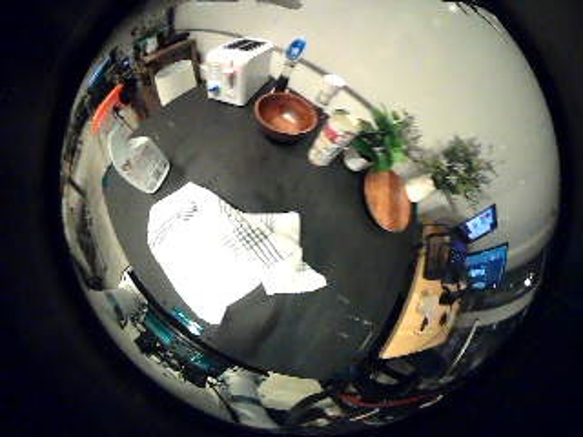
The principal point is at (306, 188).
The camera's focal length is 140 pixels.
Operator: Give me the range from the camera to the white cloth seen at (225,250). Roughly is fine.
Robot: 10 in
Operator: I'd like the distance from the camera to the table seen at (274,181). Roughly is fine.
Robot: 14 in
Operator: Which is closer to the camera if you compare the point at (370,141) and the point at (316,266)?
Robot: the point at (316,266)
